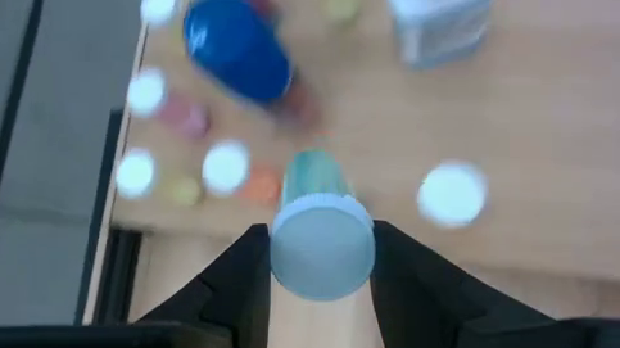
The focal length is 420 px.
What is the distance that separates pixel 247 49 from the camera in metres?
0.195

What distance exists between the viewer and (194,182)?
0.283 metres

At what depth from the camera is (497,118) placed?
24.6cm

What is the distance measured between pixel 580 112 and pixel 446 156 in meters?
0.073

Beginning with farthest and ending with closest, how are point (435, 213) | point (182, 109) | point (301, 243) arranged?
1. point (182, 109)
2. point (435, 213)
3. point (301, 243)

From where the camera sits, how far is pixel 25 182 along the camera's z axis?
1.511 meters

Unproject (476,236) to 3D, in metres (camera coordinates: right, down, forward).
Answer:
(0.091, 0.035, 0.236)

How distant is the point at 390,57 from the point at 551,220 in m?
0.132

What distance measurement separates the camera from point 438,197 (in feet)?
0.607

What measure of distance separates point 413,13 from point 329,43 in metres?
0.087

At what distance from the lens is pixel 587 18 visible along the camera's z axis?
0.805 feet

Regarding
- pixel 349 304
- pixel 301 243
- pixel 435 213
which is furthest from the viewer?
pixel 349 304

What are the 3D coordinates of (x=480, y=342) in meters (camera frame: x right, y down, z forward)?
(0.022, 0.022, 0.056)

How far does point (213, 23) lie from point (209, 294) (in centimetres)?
16.3

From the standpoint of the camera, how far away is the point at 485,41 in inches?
10.15

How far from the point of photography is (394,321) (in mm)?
86

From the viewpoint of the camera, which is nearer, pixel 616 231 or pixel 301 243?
pixel 301 243

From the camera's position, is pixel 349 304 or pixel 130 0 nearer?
pixel 349 304

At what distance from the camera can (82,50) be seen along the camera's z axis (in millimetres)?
1576

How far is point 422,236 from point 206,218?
14.1 cm

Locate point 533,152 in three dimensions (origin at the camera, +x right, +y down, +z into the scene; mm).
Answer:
(122, -12, 238)

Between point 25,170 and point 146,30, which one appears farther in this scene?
point 25,170

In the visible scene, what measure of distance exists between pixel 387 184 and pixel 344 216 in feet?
0.531
